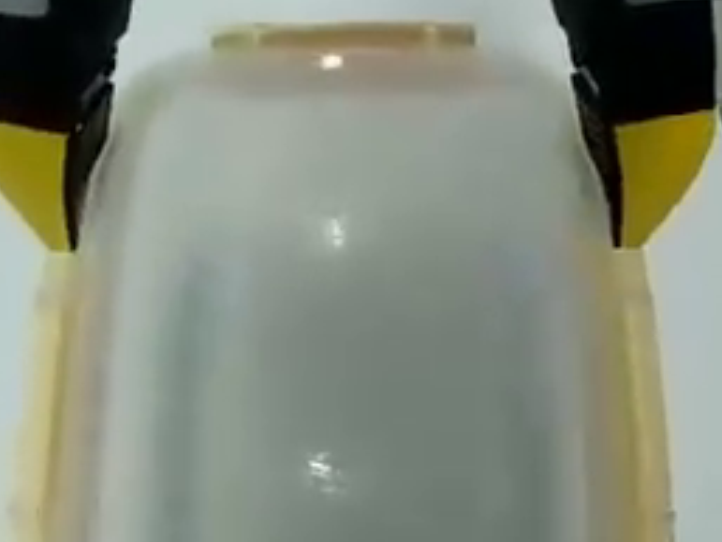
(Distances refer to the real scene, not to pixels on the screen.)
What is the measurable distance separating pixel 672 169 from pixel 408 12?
171 mm

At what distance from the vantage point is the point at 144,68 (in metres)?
0.232

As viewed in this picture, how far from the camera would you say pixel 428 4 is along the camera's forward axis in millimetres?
247

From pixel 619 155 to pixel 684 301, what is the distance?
0.107m

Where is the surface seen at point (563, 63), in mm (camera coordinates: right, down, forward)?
(83, -91, 232)

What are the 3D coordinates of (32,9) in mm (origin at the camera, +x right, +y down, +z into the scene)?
(-56, -48, 85)

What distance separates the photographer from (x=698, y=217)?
201 mm

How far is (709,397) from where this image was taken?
0.559 ft

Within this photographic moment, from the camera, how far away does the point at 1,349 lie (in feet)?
0.590

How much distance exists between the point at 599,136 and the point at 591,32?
0.023 metres

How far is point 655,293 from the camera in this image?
18.6 cm

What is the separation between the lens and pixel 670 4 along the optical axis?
0.082 meters

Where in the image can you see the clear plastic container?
[332,442]

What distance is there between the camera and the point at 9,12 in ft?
0.278

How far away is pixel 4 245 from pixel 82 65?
0.434 ft
